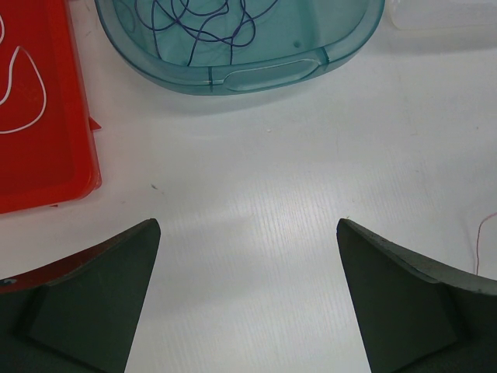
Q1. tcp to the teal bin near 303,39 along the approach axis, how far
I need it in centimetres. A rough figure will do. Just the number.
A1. 27

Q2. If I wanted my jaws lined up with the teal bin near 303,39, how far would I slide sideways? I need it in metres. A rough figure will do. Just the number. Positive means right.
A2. +0.06

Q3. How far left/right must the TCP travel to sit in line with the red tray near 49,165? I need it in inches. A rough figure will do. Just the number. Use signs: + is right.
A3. -8

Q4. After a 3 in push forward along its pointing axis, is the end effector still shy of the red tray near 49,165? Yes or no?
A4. Yes

